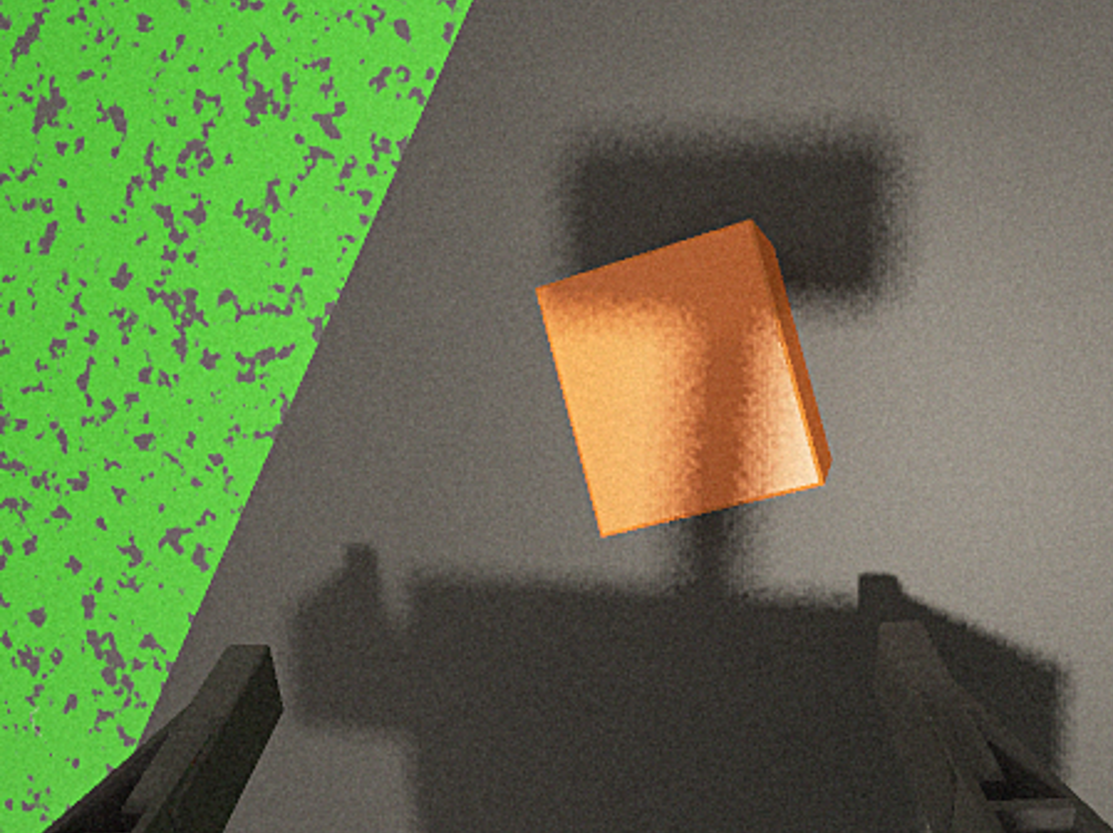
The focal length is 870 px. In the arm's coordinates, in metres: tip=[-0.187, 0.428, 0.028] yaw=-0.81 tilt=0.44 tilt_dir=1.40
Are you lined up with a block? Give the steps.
Block: pixel (685, 380)
Going straight down, the gripper lands at: (632, 609)
Gap right in the picture ~ 0.021 m
Gap up in the picture ~ 0.049 m
Picture right, in the arm's axes = (cos(yaw), sin(yaw)) = (cos(-0.81), sin(-0.81)) = (0.689, -0.724)
Picture up, in the arm's axes = (-sin(yaw), cos(yaw)) = (0.724, 0.689)
Move = gap right * picture right + gap up * picture up = 0.021 * (0.689, -0.724) + 0.049 * (0.724, 0.689) = (0.050, 0.019) m
Target = tip + move = (-0.187, 0.428) + (0.050, 0.019) = (-0.137, 0.447) m
Distance to move = sqrt(0.050**2 + 0.019**2) = 0.053 m
Lined up (within 0.02 m)? 0.053 >= 0.02, so no
